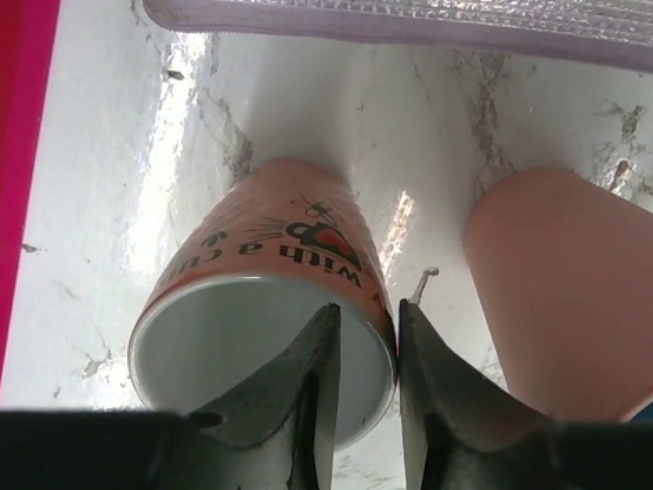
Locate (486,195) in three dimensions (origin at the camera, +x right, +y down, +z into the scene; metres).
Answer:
(0.065, -0.020, 0.214)

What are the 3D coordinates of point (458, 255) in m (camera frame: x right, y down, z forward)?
(0.057, 0.004, 0.229)

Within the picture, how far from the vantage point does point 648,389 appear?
99mm

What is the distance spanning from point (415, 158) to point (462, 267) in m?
0.06

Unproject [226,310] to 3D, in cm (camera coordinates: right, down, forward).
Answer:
(-2.9, 1.9, 16.2)

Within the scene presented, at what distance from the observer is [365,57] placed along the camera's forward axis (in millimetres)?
189

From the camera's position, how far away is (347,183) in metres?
0.21

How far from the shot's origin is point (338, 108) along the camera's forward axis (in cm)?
19.8

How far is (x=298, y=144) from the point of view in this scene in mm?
203

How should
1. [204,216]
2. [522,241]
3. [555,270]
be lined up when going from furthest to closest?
1. [204,216]
2. [522,241]
3. [555,270]

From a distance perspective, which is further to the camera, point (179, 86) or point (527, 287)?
point (179, 86)

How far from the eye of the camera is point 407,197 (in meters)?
0.21

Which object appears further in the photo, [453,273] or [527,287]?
[453,273]

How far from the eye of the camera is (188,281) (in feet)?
0.42

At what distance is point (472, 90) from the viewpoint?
19.6 cm

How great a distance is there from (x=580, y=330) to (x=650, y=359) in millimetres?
21

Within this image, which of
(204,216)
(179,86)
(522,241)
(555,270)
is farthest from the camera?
(204,216)

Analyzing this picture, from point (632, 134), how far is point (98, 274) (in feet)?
0.73

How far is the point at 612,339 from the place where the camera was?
0.371 ft

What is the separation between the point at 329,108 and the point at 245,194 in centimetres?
4.9

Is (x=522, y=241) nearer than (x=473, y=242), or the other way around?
(x=522, y=241)

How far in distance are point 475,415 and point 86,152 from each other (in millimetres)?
177

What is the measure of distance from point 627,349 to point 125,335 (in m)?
0.20
